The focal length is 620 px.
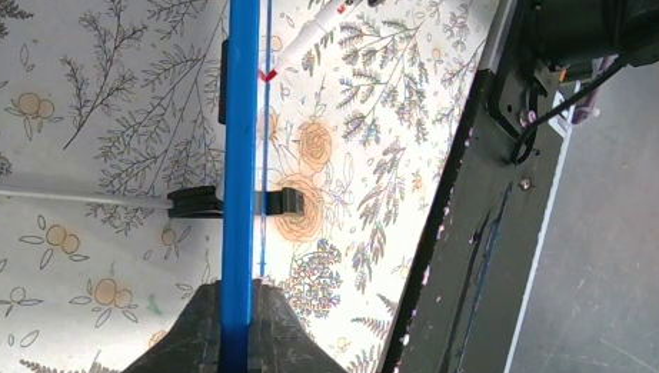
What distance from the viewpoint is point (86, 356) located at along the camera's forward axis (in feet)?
0.906

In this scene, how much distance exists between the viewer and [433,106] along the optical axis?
46.2 cm

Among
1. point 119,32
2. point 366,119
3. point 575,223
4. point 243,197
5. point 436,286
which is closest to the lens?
point 243,197

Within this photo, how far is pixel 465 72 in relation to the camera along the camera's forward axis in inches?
19.23

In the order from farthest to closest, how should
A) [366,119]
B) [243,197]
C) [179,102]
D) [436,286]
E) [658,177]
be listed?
1. [658,177]
2. [436,286]
3. [366,119]
4. [179,102]
5. [243,197]

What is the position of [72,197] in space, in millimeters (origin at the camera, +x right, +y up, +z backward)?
(-120, -5, -275)

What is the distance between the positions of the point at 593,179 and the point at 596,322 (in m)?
0.136

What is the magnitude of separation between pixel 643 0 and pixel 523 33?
0.093 meters

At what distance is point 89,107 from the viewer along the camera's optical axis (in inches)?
11.21

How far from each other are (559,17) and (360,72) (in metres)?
0.196

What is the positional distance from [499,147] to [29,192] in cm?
36.6

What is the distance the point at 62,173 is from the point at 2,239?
4.0cm

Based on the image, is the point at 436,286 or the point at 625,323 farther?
the point at 625,323

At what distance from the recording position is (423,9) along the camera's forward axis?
459 mm

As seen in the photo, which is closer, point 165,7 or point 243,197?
point 243,197

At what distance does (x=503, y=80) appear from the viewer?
50.2 cm

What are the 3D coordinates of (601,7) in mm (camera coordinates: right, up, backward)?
(199, 132, -491)

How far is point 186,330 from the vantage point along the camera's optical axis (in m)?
0.103

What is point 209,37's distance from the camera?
0.333 m

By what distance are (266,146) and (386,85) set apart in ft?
0.369

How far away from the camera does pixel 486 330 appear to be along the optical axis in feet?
1.605

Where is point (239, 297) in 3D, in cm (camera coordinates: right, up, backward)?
(-1.6, -2.0, -10.8)

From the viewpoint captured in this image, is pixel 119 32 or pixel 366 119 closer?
pixel 119 32
